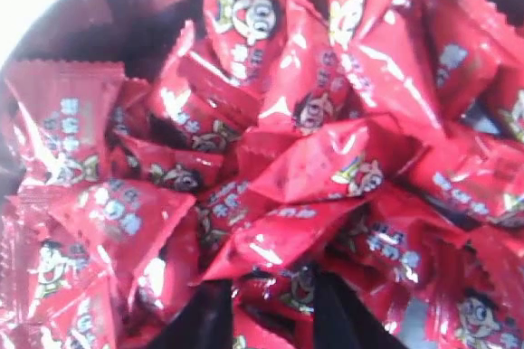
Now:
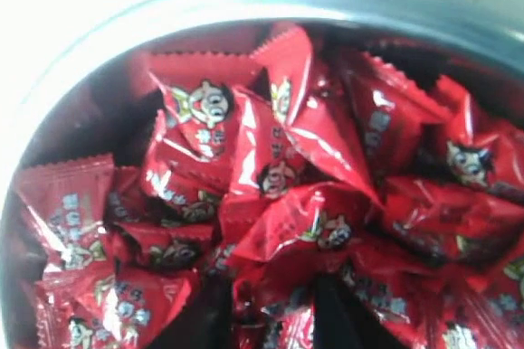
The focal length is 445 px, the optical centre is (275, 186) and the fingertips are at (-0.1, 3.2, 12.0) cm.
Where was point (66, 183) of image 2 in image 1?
[67, 85]
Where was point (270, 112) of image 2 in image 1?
[325, 33]
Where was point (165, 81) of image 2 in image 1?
out of view
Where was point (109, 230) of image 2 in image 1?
[109, 146]
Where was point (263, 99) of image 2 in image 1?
[321, 16]
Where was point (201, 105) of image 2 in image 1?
[246, 15]
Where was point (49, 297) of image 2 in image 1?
[20, 216]
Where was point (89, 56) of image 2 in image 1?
out of view
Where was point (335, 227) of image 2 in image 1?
[368, 171]
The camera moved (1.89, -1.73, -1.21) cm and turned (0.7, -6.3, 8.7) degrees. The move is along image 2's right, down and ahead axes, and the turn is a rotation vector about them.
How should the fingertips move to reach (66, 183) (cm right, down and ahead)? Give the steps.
Match in image 1: (67, 85)
Lens distortion: small
Without the rotation = (67, 85) rotated by (-0.7, 6.3, -8.7) degrees = (113, 123)
Shift in y = 123 − 183 = -60 px
Pixels from centre = 123 − 186 = -63 px
Depth = (focal length × move down − pixels from centre × move ahead) / shift = (445 × (-1.73) − (-63) × (-1.21)) / (-60) = (-769.85 − 76.23) / (-60) = -846.08 / (-60) = 14.1 cm
Right of the camera = (x − centre x) × depth / focal length = (66 − 275) × 14.1 / 445 = -6.6 cm
Down from the camera = (y − centre y) × depth / focal length = (183 − 186) × 14.1 / 445 = -0.1 cm
From the fingertips = (right, down, depth) − fingertips = (-6.6, -0.1, 14.1) − (-0.1, 3.2, 12.0) = (-6.5, -3.3, 2.1) cm
Between the fingers? no
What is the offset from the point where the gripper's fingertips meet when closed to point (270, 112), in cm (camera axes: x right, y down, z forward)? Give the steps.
Match in image 1: (325, 33)
Lens distortion: small
Without the rotation = (325, 33) rotated by (-0.7, 6.3, -8.7) degrees = (351, 27)
Shift in y = 27 − 112 = -85 px
Pixels from centre = 27 − 186 = -159 px
Depth = (focal length × move down − pixels from centre × move ahead) / shift = (445 × (-1.73) − (-159) × (-1.21)) / (-85) = (-769.85 − 192.39) / (-85) = -962.24 / (-85) = 11.3 cm
Right of the camera = (x − centre x) × depth / focal length = (270 − 275) × 11.3 / 445 = -0.1 cm
Down from the camera = (y − centre y) × depth / focal length = (112 − 186) × 11.3 / 445 = -1.9 cm
From the fingertips = (right, down, depth) − fingertips = (-0.1, -1.9, 11.3) − (-0.1, 3.2, 12.0) = (0.0, -5.1, -0.7) cm
Between the fingers? no
